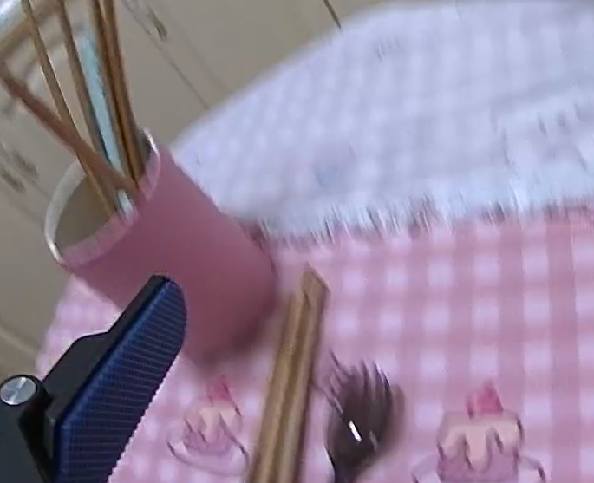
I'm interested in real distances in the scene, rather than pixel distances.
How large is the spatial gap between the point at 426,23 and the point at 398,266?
0.206m

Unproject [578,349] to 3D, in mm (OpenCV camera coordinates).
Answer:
(118, 52, 207)

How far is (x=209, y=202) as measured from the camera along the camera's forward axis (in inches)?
11.27

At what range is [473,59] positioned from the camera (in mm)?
328

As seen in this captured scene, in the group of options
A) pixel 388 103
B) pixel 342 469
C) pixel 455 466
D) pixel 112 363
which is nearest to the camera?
pixel 112 363

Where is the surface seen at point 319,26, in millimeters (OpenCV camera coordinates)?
(51, -581, 1374)

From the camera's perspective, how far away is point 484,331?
0.778ft

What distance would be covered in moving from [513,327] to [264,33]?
3.992ft

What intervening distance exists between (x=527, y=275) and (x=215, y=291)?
15.8 centimetres

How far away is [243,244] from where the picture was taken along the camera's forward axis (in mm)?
304

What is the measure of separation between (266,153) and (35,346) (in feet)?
3.914

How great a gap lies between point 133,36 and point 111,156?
3.124ft

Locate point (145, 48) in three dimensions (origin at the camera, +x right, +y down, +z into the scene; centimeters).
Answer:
(-35.9, -41.6, 113.3)

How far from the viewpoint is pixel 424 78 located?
34.4cm

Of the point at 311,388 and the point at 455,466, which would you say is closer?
the point at 455,466

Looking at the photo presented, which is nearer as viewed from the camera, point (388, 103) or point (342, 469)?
point (342, 469)

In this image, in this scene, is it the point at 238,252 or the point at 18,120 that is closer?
the point at 238,252

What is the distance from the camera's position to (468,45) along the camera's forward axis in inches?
13.33

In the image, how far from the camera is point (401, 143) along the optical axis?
1.059ft

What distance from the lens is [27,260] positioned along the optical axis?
1.188m

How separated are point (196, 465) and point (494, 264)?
0.195 meters

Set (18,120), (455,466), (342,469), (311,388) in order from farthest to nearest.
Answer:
(18,120) → (311,388) → (342,469) → (455,466)

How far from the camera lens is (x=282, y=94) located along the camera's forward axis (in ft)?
1.383
